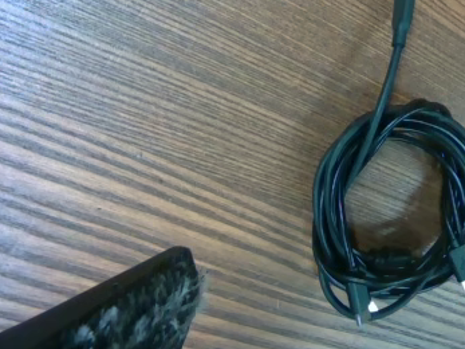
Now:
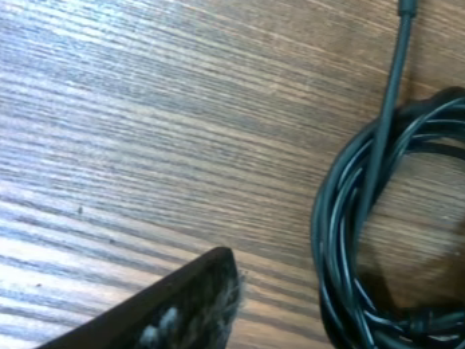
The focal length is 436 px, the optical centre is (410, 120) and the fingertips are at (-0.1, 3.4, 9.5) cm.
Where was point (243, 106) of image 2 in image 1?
[272, 93]
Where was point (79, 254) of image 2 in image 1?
[134, 188]
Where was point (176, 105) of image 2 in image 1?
[224, 85]
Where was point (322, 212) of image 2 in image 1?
[325, 176]
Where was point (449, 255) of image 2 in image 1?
[400, 218]
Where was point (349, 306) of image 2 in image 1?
[337, 242]
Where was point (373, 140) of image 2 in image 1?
[367, 128]
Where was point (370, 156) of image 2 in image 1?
[364, 139]
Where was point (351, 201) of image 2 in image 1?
[345, 170]
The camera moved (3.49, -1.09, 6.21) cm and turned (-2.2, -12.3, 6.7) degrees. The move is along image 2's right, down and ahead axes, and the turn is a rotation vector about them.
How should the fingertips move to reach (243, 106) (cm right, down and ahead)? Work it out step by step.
Match in image 1: (272, 93)
Lens distortion: small
With the camera's turn undone = (272, 93) rotated by (2.2, 12.3, -6.7) degrees = (366, 88)
Disparity in x = 366 - 243 = 123 px
Pixels from centre = 366 - 410 = -44 px
Depth = (focal length * move right - pixels from centre * move ahead) / disparity = (436 * 3.49 - (-44) * 6.21) / 123 = (1521.64 - (-273.24)) / 123 = 1794.88 / 123 = 14.6 cm
Right of the camera = (x - centre x) * depth / focal length = (243 - 410) * 14.6 / 436 = -5.6 cm
Down from the camera = (y - centre y) * depth / focal length = (106 - 120) * 14.6 / 436 = -0.5 cm
From the fingertips = (right, down, depth) - fingertips = (-5.6, -0.5, 14.6) - (-0.1, 3.4, 9.5) = (-5.5, -3.9, 5.1) cm
Between the fingers? no
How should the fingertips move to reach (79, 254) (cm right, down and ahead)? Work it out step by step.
Match in image 1: (134, 188)
Lens distortion: small
With the camera's turn undone = (134, 188) rotated by (2.2, 12.3, -6.7) degrees = (260, 188)
Disparity in x = 260 - 79 = 181 px
Pixels from centre = 260 - 410 = -150 px
Depth = (focal length * move right - pixels from centre * move ahead) / disparity = (436 * 3.49 - (-150) * 6.21) / 181 = (1521.64 - (-931.5)) / 181 = 2453.14 / 181 = 13.6 cm
Right of the camera: about -10.5 cm
Down from the camera: about 4.2 cm
From the fingertips = (right, down, depth) - fingertips = (-10.5, 4.2, 13.6) - (-0.1, 3.4, 9.5) = (-10.4, 0.8, 4.1) cm
Between the fingers? no
